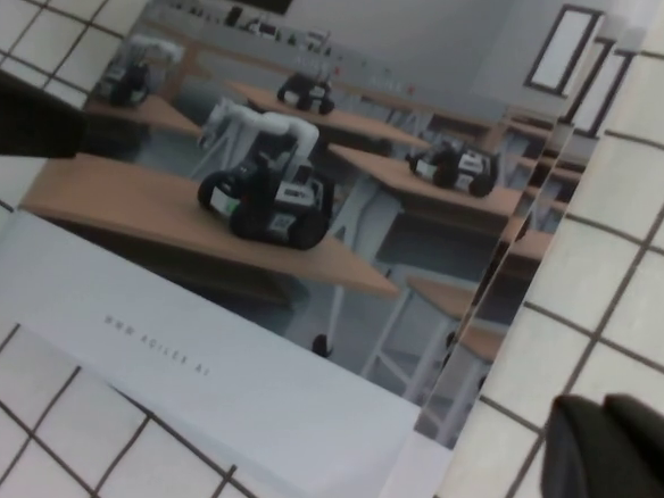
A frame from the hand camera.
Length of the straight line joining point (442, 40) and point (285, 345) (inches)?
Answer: Somewhere around 6.2in.
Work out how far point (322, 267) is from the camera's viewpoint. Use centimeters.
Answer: Roughly 28.9cm.
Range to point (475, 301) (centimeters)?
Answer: Around 27.2cm.
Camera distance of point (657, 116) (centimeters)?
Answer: Roughly 28.8cm.
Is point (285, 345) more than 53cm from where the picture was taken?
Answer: Nope
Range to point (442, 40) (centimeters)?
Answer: Roughly 32.2cm from the viewpoint.
